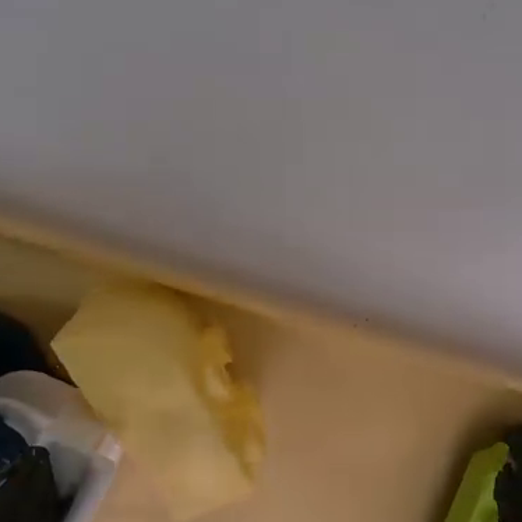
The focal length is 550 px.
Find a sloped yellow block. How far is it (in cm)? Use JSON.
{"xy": [145, 363], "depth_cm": 11.3}
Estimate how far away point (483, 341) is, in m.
0.154
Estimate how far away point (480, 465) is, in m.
0.148
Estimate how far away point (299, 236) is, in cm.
13.8
